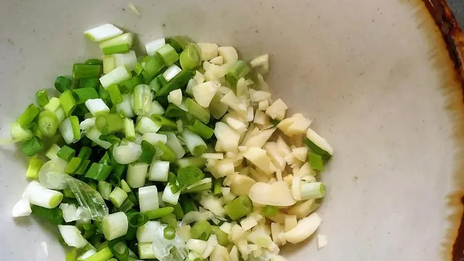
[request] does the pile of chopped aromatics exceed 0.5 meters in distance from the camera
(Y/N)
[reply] N
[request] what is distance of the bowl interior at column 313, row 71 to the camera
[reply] 0.225 meters
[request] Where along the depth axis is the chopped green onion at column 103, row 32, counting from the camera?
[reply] 0.225 meters
